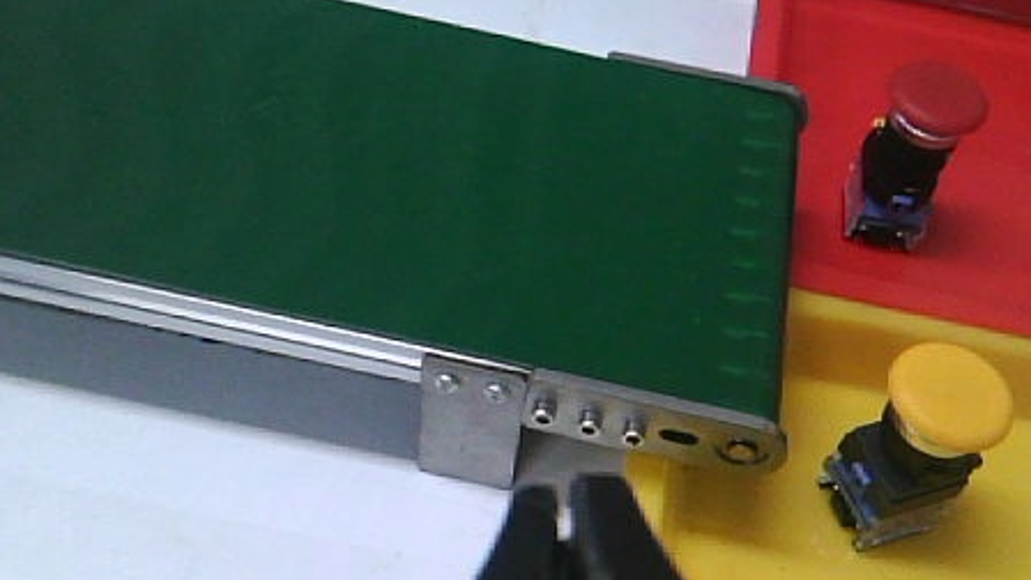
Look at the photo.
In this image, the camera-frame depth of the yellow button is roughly 0.340 m.
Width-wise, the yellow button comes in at 0.036 m.
